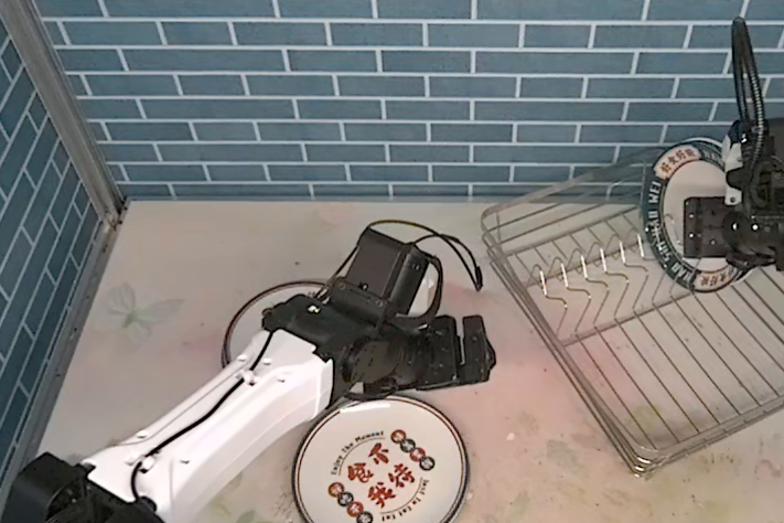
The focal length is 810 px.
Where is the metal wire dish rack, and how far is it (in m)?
(665, 363), 1.032 m
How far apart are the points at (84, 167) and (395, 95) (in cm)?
47.8
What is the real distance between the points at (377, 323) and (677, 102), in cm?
65.1
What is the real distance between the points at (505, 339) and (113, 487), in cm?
66.5
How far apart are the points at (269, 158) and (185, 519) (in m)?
0.804
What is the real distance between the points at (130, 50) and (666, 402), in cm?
82.5
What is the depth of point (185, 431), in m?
0.506
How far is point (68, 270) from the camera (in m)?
1.169
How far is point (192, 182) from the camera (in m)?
1.248
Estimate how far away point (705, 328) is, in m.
1.074
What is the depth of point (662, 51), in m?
1.064
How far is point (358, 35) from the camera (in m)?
1.052
